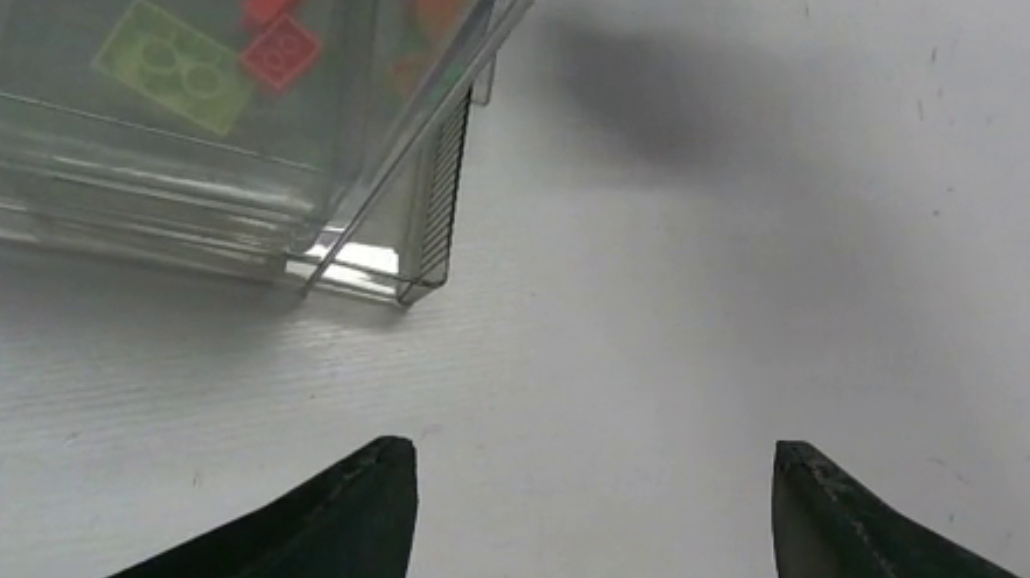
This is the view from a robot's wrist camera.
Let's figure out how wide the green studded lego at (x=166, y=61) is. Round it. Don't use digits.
Three centimetres.
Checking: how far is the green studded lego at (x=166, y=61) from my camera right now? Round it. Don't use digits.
Twenty-nine centimetres.
